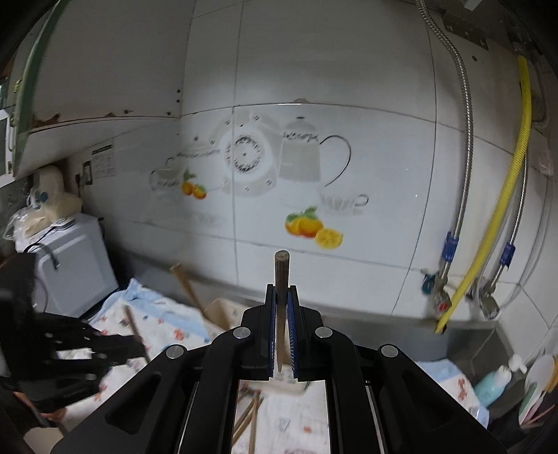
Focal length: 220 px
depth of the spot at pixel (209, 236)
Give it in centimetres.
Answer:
43.3 cm
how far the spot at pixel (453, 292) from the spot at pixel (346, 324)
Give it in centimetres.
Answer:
23.2 cm
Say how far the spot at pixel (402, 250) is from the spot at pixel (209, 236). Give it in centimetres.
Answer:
37.3 cm
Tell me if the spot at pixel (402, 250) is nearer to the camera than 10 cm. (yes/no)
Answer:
no
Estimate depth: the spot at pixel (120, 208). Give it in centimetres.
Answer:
51.0 cm
